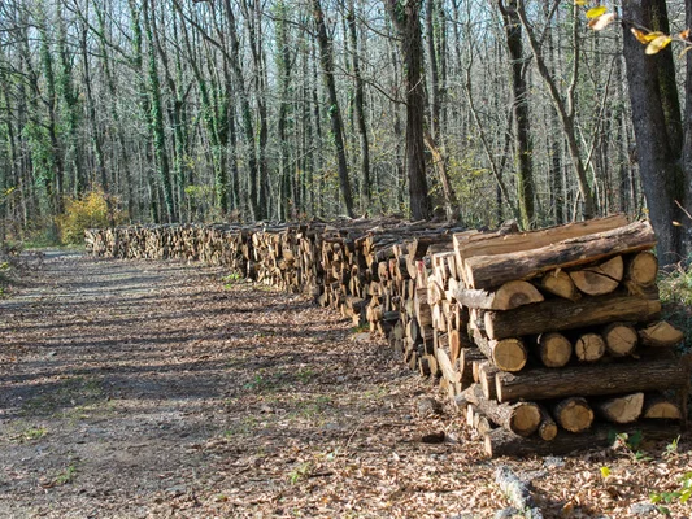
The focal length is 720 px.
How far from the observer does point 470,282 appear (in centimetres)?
501

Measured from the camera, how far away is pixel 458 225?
10219 mm

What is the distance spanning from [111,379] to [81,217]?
108 feet

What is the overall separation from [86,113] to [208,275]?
36135 mm

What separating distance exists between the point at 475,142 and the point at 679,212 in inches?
740

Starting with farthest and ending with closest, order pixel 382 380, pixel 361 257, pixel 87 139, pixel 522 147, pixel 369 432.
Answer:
1. pixel 87 139
2. pixel 522 147
3. pixel 361 257
4. pixel 382 380
5. pixel 369 432

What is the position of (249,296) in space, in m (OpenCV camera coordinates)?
(-1.77, 0.68, 13.35)

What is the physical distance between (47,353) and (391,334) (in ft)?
14.7

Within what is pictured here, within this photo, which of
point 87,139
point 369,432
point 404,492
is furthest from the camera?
point 87,139

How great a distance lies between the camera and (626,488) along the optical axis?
4.10 meters

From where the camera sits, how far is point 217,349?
909 cm

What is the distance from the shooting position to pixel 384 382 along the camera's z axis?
7.18 m

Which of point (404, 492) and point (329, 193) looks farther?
point (329, 193)

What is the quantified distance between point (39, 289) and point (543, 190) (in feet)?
74.6

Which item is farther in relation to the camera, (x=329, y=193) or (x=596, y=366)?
(x=329, y=193)

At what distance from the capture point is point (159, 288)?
15823mm

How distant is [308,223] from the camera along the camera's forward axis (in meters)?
13.4

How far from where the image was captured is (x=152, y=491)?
4.63m

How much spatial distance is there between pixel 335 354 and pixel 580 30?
1155 centimetres

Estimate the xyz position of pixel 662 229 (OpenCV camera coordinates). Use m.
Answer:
(3.62, -0.35, 8.21)

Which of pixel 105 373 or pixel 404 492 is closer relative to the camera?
pixel 404 492

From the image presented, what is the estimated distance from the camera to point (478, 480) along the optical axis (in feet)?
14.6

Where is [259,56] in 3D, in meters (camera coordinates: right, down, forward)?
(-3.61, -8.44, 30.02)
